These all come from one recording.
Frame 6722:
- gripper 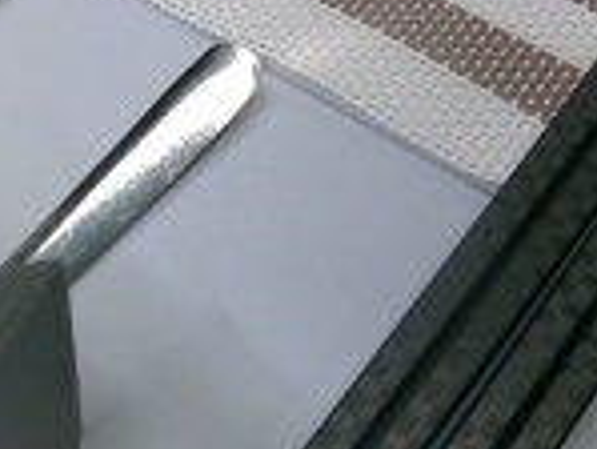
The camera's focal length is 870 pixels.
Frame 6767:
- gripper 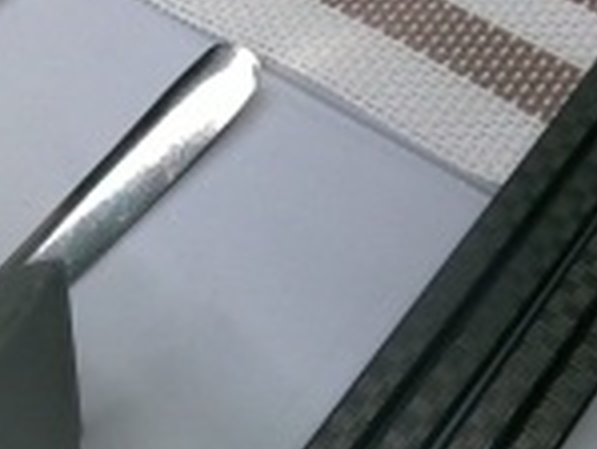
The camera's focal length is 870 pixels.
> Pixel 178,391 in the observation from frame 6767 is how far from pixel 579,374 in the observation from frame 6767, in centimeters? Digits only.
4.7
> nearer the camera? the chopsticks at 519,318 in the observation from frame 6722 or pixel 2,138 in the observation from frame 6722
chopsticks at 519,318 in the observation from frame 6722
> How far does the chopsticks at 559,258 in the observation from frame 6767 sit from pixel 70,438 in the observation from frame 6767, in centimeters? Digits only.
6.2
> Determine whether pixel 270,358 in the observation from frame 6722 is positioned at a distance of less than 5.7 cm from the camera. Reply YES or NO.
NO
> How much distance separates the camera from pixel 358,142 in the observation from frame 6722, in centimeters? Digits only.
12.2
